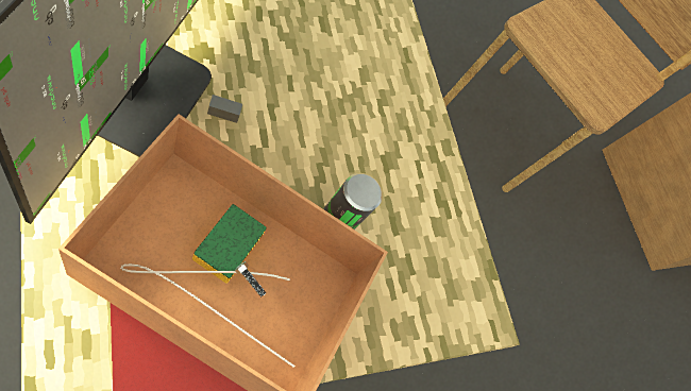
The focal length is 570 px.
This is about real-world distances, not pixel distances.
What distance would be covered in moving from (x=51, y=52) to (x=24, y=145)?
0.115m

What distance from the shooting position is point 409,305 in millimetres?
985

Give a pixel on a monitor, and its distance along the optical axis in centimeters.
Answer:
(87, 55), 66.3 centimeters

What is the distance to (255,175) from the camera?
0.872 m

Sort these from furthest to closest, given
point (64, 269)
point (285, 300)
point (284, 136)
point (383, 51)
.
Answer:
point (383, 51), point (284, 136), point (285, 300), point (64, 269)

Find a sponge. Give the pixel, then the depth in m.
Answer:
(229, 242), 0.879 m

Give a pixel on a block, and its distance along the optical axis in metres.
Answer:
(224,108), 0.986 metres

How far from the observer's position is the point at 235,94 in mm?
1037

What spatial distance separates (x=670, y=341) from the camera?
203.3 cm

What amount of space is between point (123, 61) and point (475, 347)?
0.733 meters

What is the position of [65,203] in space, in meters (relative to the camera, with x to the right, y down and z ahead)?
(-0.429, 0.012, 0.856)

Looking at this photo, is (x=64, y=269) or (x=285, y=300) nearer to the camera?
(x=64, y=269)

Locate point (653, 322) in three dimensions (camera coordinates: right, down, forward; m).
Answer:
(1.083, 0.447, 2.042)

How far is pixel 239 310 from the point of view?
2.878ft

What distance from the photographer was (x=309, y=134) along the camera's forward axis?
105.6cm

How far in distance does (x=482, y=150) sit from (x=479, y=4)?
72.1 centimetres

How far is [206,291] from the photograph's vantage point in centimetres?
87.2

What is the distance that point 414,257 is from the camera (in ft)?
3.365

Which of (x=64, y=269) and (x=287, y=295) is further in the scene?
(x=287, y=295)

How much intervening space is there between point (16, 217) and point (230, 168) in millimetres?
893
